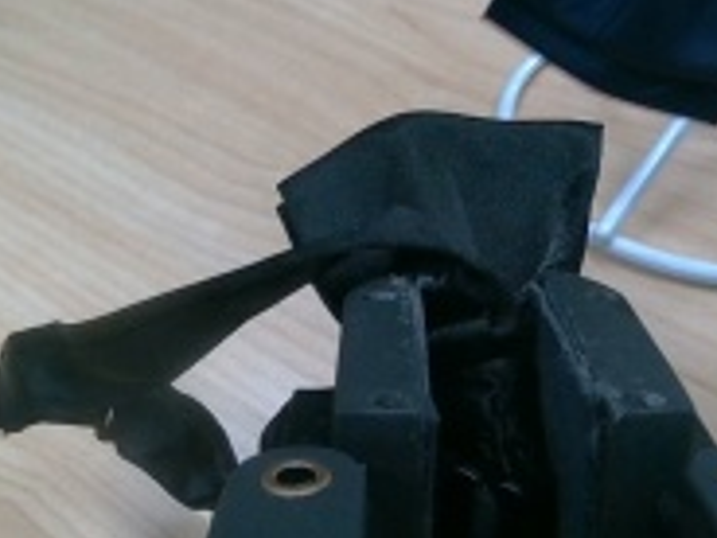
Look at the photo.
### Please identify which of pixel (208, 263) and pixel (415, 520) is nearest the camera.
Pixel (415, 520).

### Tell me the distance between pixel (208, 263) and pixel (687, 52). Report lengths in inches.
5.6 in.

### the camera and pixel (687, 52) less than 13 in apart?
Yes.

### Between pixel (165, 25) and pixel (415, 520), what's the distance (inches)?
11.6 in.

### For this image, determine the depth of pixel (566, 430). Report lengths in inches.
3.2 in.

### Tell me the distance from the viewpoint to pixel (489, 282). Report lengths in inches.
4.1 in.

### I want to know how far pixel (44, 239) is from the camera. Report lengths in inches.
10.0 in.

